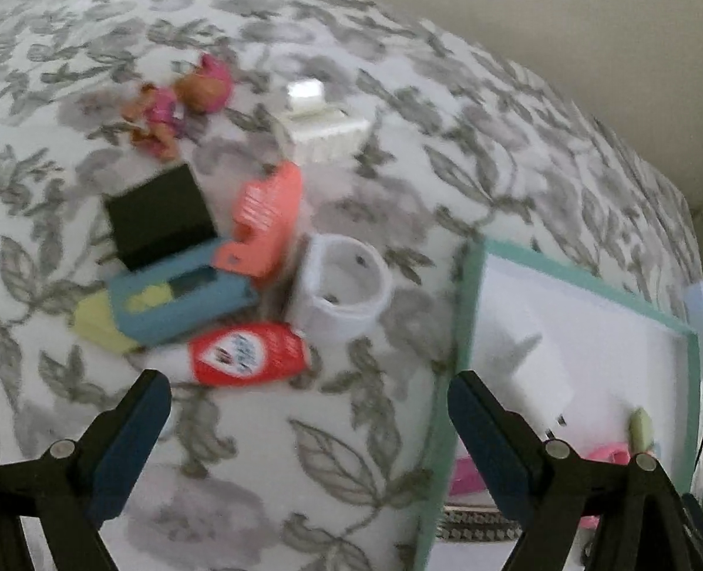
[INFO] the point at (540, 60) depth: 35.6cm
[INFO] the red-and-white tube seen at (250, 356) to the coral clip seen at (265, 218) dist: 6.8cm
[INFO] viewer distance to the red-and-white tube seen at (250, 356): 15.1cm
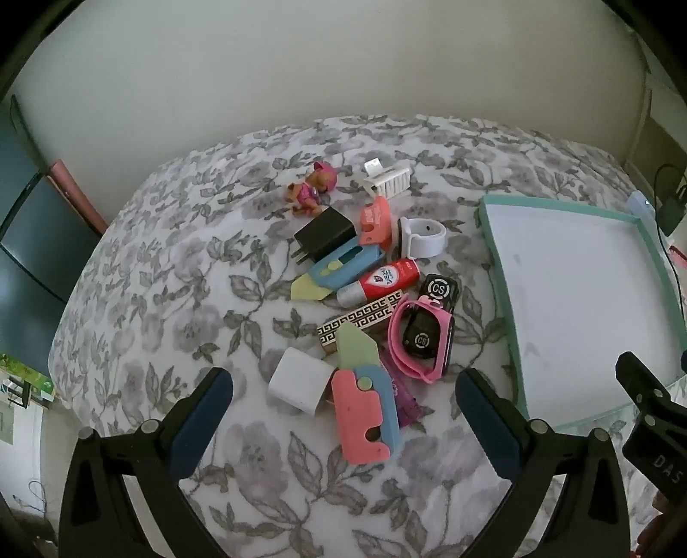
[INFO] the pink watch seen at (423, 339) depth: 19.5cm
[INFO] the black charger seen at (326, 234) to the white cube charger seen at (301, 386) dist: 14.6cm
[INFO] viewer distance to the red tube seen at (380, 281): 22.6cm
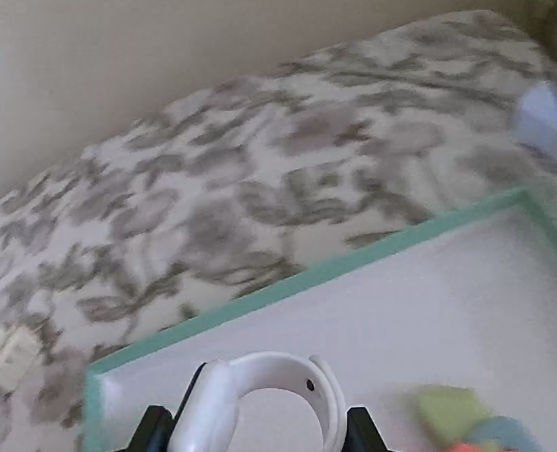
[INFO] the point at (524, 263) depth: 21.4cm
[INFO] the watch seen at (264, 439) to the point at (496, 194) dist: 18.8cm
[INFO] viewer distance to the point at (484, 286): 21.4cm
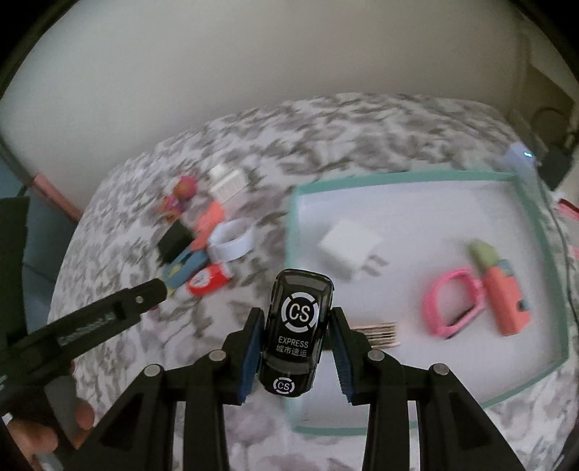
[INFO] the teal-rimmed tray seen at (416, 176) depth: 20.3cm
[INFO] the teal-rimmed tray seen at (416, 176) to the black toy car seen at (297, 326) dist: 20.3cm
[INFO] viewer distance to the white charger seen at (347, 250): 18.5cm
